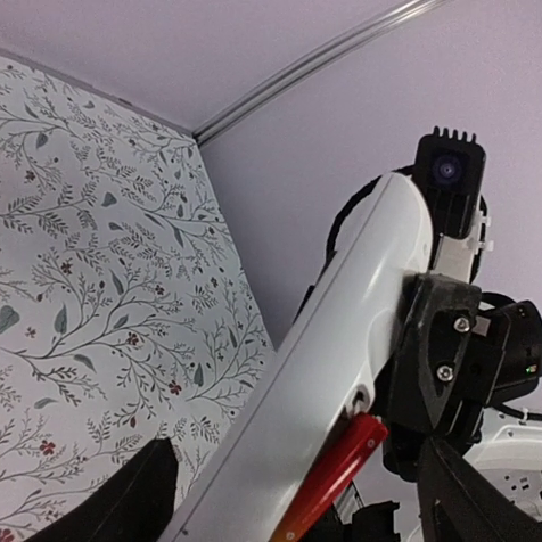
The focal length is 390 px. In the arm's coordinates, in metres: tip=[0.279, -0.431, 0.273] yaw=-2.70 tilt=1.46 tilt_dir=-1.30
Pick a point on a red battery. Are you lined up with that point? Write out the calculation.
Red battery: at (334, 474)
Going straight down, the gripper lands at: (297, 463)
Error right in the picture ≈ 0.000 m
Error up in the picture ≈ -0.005 m
Picture right, in the arm's axes = (cos(yaw), sin(yaw)) = (cos(-2.70), sin(-2.70)) = (-0.904, -0.427)
Picture up, in the arm's axes = (-sin(yaw), cos(yaw)) = (0.427, -0.904)
Move = error right × picture right + error up × picture up = 0.000 × (-0.904, -0.427) + (-0.005) × (0.427, -0.904) = (-0.002, 0.005) m
Target = tip + move = (0.279, -0.431) + (-0.002, 0.005) = (0.277, -0.426) m
Distance to move = √((-0.002)² + 0.005²) = 0.005 m
Lined up (within 0.02 m)? 0.005 < 0.02, so yes
